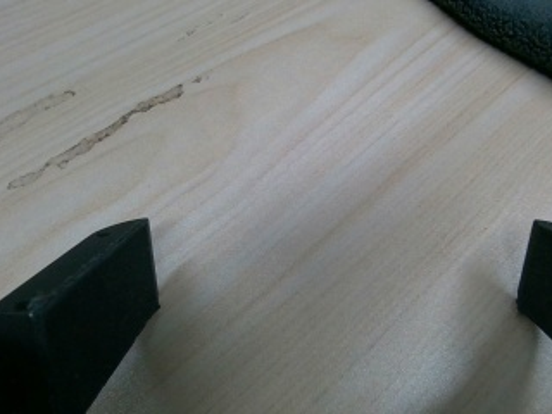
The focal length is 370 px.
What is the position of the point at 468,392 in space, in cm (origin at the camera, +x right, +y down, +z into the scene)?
(4.5, 4.3, 8.4)

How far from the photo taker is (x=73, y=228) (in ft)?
0.361

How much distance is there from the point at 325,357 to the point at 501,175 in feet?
0.249

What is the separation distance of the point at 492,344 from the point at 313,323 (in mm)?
45

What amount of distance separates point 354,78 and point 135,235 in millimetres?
92

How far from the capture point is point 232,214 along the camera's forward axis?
0.109 metres

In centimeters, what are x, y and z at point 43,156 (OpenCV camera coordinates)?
(-7.3, -1.6, 12.3)

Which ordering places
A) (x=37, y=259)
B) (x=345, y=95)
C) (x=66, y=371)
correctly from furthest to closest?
(x=345, y=95) → (x=37, y=259) → (x=66, y=371)

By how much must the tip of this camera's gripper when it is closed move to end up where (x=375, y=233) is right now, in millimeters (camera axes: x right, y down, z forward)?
(9, 1, -8)

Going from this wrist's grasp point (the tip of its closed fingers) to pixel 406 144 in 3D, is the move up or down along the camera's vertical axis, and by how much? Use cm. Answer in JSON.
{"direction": "up", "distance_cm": 2.7}

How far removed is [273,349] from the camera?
0.300ft

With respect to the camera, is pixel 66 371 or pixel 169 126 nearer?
pixel 66 371

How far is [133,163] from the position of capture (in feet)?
0.391

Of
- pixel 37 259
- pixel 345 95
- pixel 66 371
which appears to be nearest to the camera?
pixel 66 371

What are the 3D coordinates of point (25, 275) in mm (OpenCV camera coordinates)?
(-67, 18, 105)

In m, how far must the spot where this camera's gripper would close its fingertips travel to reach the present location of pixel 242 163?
0.036

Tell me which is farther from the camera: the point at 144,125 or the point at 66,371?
the point at 144,125

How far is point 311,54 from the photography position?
5.39 inches

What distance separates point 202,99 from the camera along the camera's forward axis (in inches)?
5.11

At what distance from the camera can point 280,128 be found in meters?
0.122

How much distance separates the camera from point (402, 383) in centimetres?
8.6

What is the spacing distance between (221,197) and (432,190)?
0.063 m

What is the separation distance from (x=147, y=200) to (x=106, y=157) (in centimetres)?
2.2

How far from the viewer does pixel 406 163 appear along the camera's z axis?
113 millimetres

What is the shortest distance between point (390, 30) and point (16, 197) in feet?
0.460

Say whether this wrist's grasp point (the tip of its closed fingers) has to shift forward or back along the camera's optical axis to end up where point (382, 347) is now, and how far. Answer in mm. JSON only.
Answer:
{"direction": "back", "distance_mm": 22}
